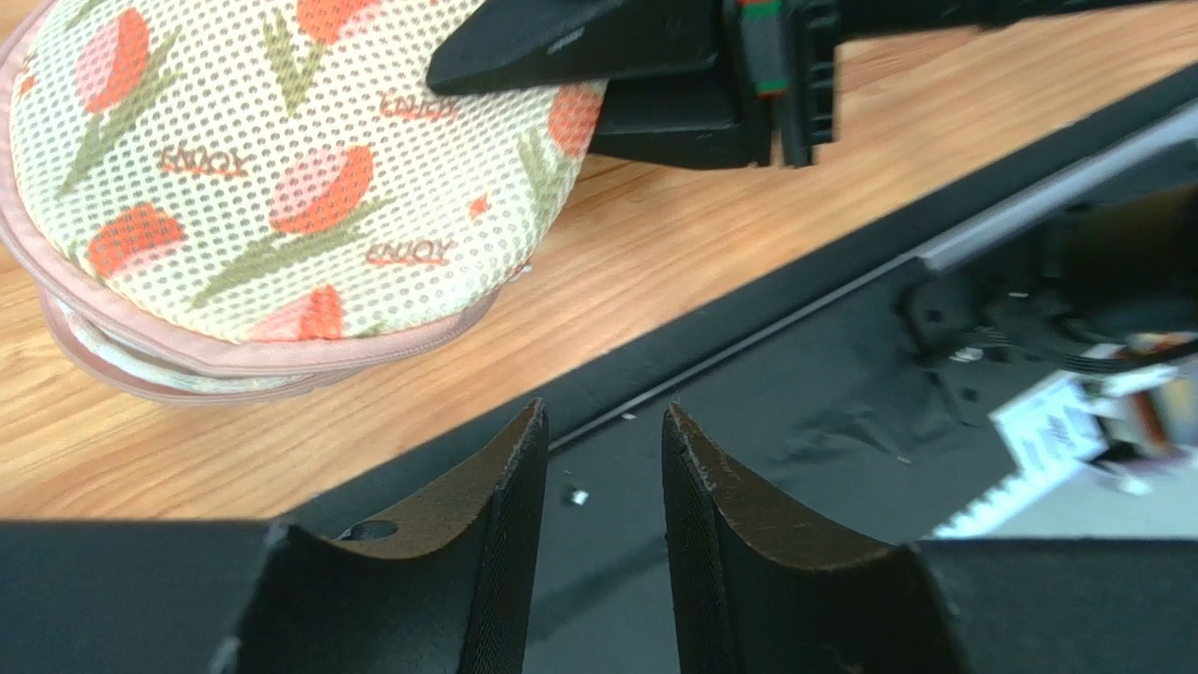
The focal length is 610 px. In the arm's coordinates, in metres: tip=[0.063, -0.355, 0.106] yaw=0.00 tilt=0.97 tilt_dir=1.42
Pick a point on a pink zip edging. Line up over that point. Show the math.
Pink zip edging: pixel (254, 368)
Going straight down, the gripper lands at: (554, 408)
Offset right in the image ≈ -0.085 m
Offset up in the image ≈ 0.011 m
Image right, in the arm's axes = (cos(yaw), sin(yaw)) = (cos(0.00), sin(0.00)) = (1.000, 0.000)
Image up, in the arm's axes = (-sin(yaw), cos(yaw)) = (0.000, 1.000)
Move = offset right * image right + offset up * image up = -0.085 * (1.000, 0.000) + 0.011 * (0.000, 1.000) = (-0.085, 0.011) m
Goal = tip + move = (0.063, -0.355) + (-0.085, 0.011) = (-0.022, -0.344) m
Distance to move = sqrt((-0.085)^2 + 0.011^2) = 0.086 m
Lined up before moving (within 0.02 m)? 0.086 >= 0.02, so no
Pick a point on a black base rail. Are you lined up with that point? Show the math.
Black base rail: pixel (699, 335)
Going straight down, the gripper lands at: (554, 408)
Offset right in the image ≈ 0.063 m
Offset up in the image ≈ 0.031 m
Image right, in the arm's axes = (cos(yaw), sin(yaw)) = (cos(0.00), sin(0.00)) = (1.000, 0.000)
Image up, in the arm's axes = (-sin(yaw), cos(yaw)) = (0.000, 1.000)
Move = offset right * image right + offset up * image up = 0.063 * (1.000, 0.000) + 0.031 * (0.000, 1.000) = (0.063, 0.031) m
Goal = tip + move = (0.063, -0.355) + (0.063, 0.031) = (0.126, -0.324) m
Distance to move = sqrt(0.063^2 + 0.031^2) = 0.070 m
Lined up (within 0.02 m)? 0.070 >= 0.02, so no
